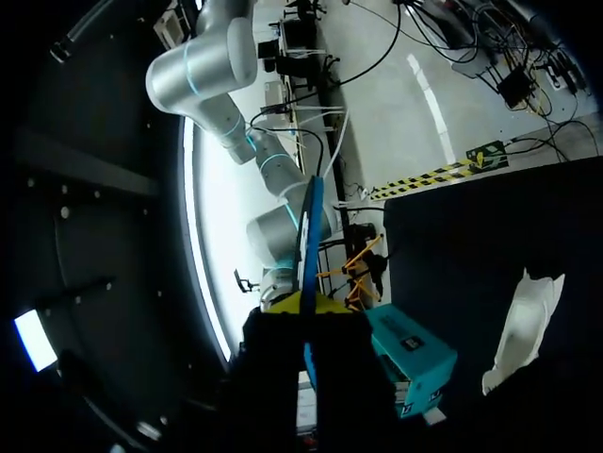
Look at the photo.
the depth at the surface at (349, 182)? 2.99 meters
Tell me how far into the scene the surface at (258, 273) sits, measured from the camera. 3.02 meters
The surface at (317, 83) or the surface at (462, 268): which one is farther away from the camera? the surface at (317, 83)
Checking: how far is the surface at (231, 192) from my camera right now? 2.97 meters
